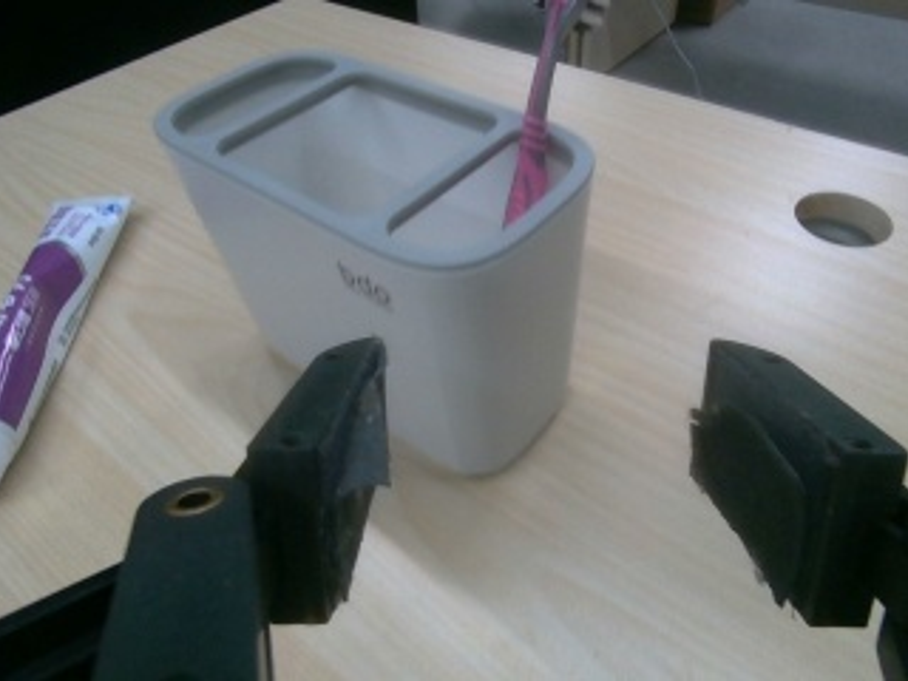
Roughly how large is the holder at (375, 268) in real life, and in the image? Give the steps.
Real span ≈ 17.3 cm
Edge pixels: (331, 52), (529, 448)
Span in the image = √((529 - 331)² + (448 - 52)²) = 443 px
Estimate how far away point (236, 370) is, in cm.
28.4
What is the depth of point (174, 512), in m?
0.064
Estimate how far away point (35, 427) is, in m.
0.268
